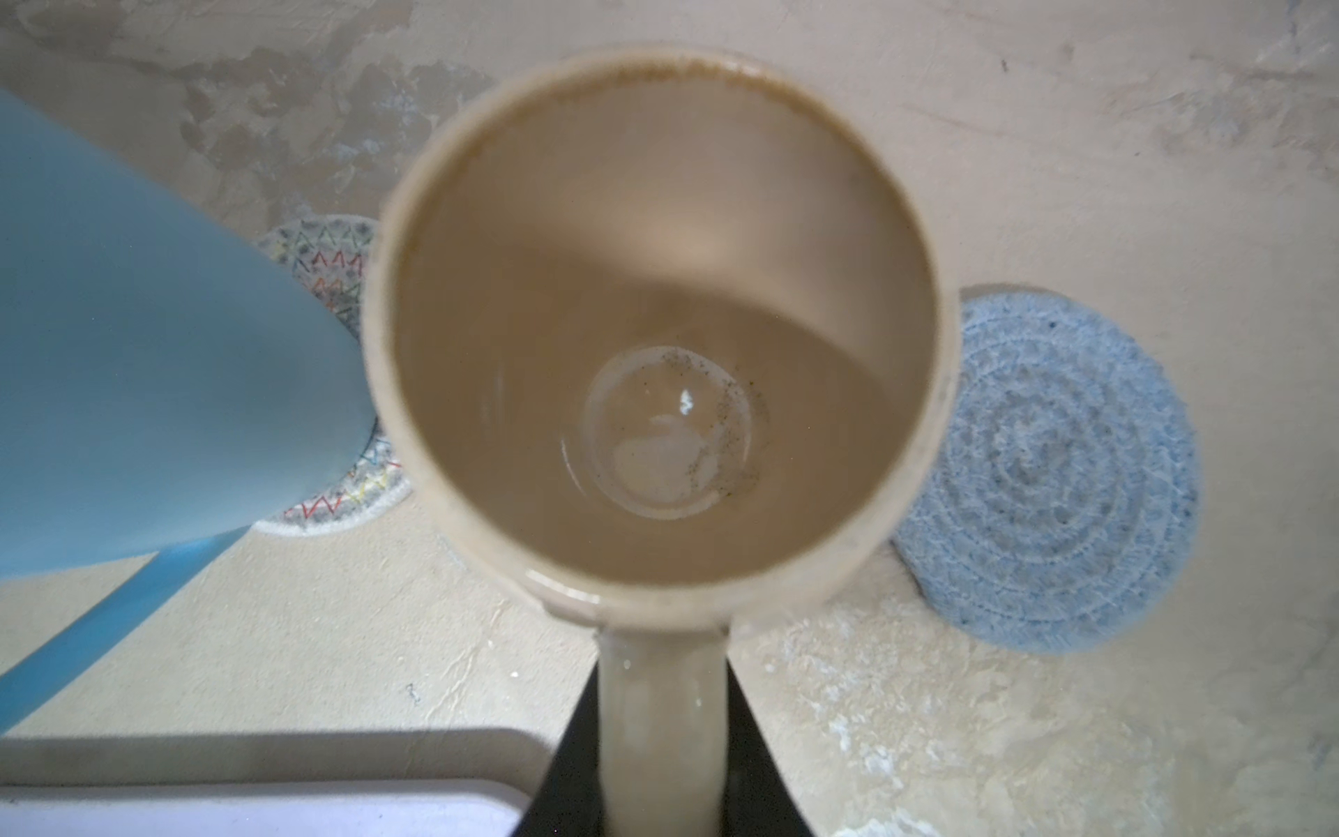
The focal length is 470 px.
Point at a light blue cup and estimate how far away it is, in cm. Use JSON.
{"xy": [178, 370], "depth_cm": 8.5}
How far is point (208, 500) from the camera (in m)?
0.10
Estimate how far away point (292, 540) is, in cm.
16.2
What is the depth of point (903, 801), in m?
0.15
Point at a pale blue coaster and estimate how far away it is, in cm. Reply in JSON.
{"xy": [1043, 536], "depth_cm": 15.1}
